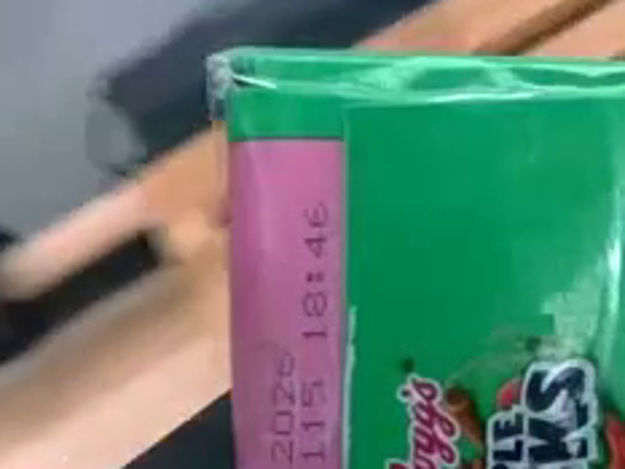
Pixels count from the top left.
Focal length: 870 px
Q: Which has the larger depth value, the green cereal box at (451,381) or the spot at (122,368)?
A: The spot at (122,368).
